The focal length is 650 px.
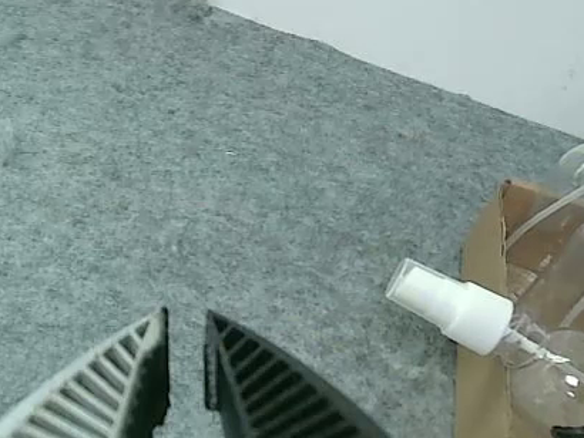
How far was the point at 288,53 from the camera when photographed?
51.2 cm

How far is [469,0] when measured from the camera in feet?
1.725

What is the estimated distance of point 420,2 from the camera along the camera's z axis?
53.5cm

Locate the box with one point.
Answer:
[485, 364]

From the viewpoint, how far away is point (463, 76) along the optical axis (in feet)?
1.873

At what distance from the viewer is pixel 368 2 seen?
543 mm

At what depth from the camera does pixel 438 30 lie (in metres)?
0.549

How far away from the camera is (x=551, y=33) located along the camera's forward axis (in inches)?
20.89
